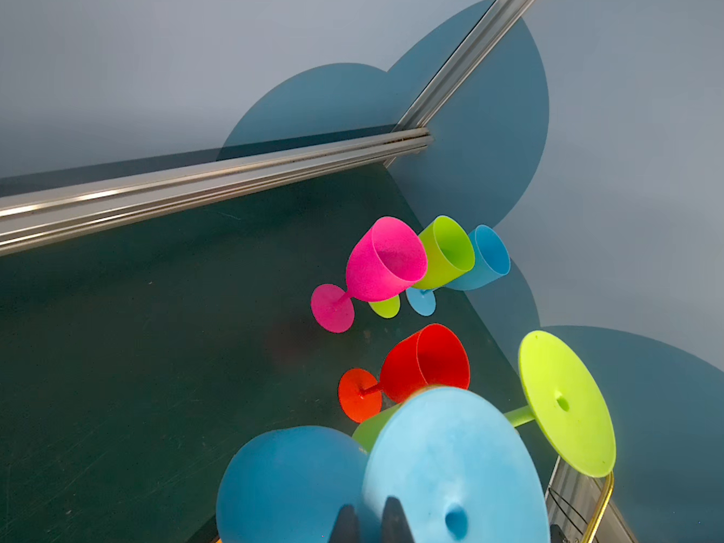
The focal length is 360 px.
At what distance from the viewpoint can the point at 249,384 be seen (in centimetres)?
42.0

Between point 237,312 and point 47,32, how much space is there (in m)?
0.28

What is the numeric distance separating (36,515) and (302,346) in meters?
0.29

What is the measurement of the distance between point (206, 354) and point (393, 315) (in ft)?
1.00

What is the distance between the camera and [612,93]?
0.57 m

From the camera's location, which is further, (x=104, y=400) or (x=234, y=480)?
(x=104, y=400)

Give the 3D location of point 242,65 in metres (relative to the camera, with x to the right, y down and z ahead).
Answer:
(-0.120, -0.190, 0.390)

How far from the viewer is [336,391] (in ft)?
1.58

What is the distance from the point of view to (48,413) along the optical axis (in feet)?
1.02

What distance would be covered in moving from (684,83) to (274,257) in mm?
608

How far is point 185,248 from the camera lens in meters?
0.45

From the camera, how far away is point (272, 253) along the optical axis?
523mm

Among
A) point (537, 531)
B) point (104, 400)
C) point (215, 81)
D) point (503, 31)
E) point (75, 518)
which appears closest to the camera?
point (537, 531)

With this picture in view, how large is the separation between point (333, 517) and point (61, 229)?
0.33m

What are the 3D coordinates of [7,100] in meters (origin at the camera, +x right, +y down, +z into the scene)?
(-0.254, -0.113, 0.280)

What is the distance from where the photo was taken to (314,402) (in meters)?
0.46

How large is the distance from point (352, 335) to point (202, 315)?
8.33 inches

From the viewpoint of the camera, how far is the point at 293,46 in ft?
1.36

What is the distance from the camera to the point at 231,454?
375 millimetres

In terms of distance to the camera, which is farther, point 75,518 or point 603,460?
point 75,518

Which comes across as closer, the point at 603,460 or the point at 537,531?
the point at 537,531

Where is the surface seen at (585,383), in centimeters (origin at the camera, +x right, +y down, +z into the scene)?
(13.3, 6.3, 20.7)

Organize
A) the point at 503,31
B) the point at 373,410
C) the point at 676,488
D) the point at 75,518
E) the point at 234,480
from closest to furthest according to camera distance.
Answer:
1. the point at 234,480
2. the point at 75,518
3. the point at 373,410
4. the point at 503,31
5. the point at 676,488
